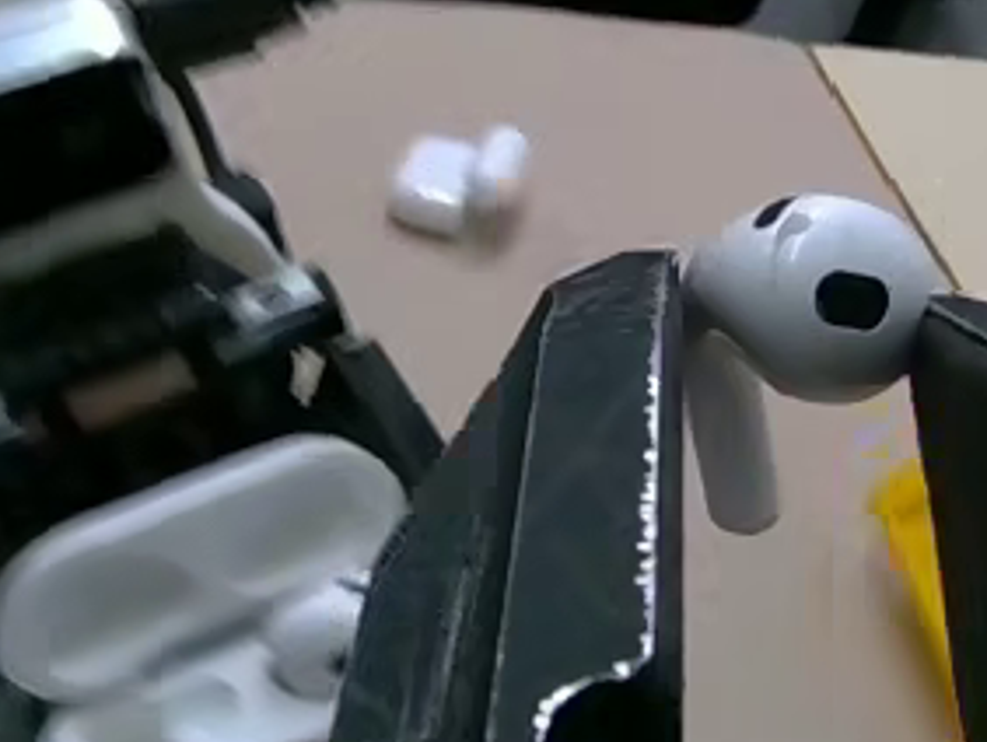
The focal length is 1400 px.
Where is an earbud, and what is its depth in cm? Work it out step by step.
Position in the image: (313, 628)
Endpoints: (313, 589), (313, 698)
Apparent span = 698 - 589 = 109 px
Actual span ≈ 1.3 cm
Distance = focal length · actual span / apparent span = 1400 · 1.3 / 109 = 16.7 cm
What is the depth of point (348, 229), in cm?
52.9
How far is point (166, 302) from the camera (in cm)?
21.4
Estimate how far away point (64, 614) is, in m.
0.165
